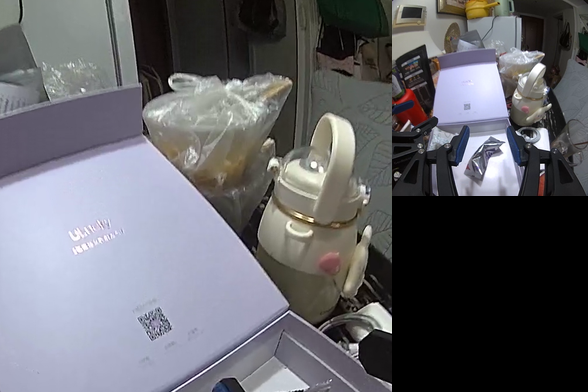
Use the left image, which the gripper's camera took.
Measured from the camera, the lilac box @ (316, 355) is 10.4 inches away.
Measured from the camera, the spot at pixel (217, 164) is 14.9 inches away.
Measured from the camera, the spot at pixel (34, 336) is 7.8 inches away.
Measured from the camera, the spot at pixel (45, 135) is 11.6 inches away.
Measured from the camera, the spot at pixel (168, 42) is 141.5 inches away.
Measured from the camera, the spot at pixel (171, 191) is 12.8 inches away.
